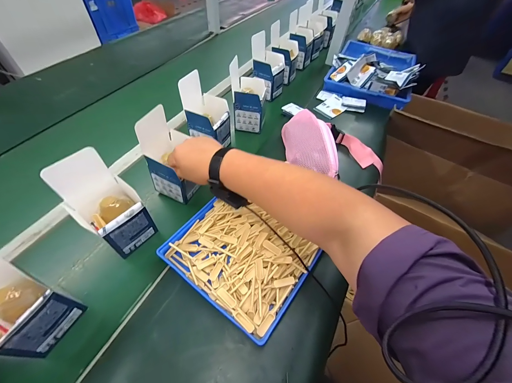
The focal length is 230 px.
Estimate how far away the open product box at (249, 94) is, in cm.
65.9
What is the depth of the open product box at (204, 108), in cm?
59.4
